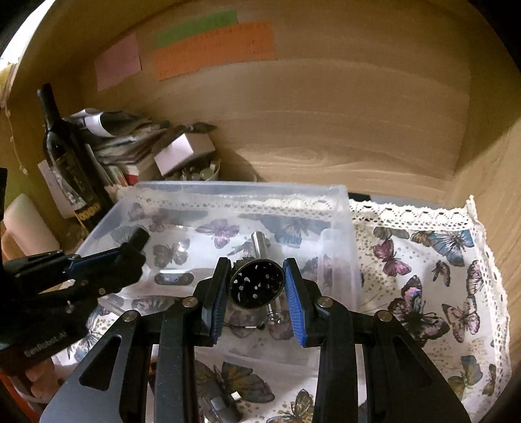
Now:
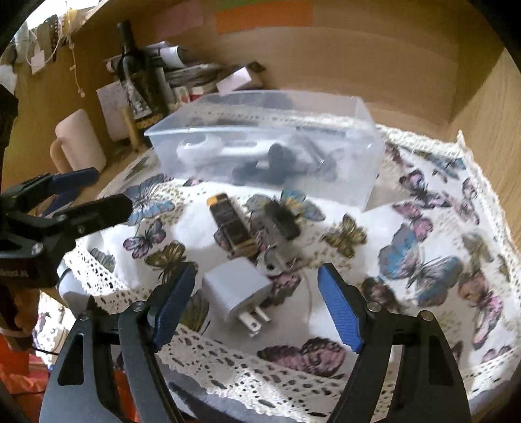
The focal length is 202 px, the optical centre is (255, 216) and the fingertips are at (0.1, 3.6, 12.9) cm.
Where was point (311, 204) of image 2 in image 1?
[259, 378]
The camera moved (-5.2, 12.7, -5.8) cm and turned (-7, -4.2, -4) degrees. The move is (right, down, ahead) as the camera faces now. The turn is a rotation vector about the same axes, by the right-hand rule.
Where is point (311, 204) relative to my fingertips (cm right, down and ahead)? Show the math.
In image 1: (259, 378)
Lens distortion: too large to triangulate
Depth ≈ 19.5 cm
Right of the camera ≈ 5.6 cm
Down from the camera ≈ -1.2 cm
From the fingertips = (right, down, depth) − fingertips = (5.6, -1.2, 19.5) − (0.1, 3.6, 12.9) = (5.5, -4.8, 6.6) cm
Between the fingers? no
